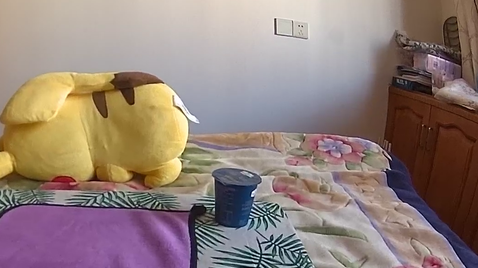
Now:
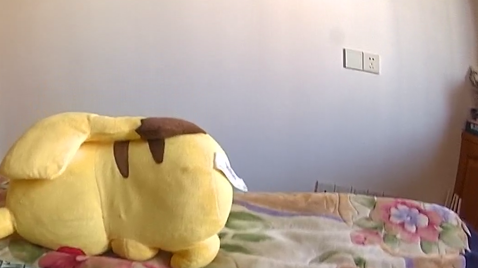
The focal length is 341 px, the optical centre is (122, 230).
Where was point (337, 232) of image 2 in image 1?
[273, 158]
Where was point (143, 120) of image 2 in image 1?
[116, 74]
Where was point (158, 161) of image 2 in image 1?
[130, 103]
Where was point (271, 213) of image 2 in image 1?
[217, 148]
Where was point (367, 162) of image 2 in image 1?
[300, 116]
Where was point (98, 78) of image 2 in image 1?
[50, 55]
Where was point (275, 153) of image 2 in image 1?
[215, 112]
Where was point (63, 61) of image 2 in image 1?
[16, 41]
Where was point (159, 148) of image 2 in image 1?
[130, 94]
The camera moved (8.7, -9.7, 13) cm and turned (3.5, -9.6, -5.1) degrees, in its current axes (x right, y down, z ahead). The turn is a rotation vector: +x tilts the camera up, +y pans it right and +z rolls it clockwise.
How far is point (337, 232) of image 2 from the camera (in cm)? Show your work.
In image 1: (273, 158)
Lens distortion: too large to triangulate
Depth by eye: about 55.6 cm
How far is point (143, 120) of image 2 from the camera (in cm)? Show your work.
In image 1: (116, 74)
Lens distortion: too large to triangulate
Depth by eye: about 49.7 cm
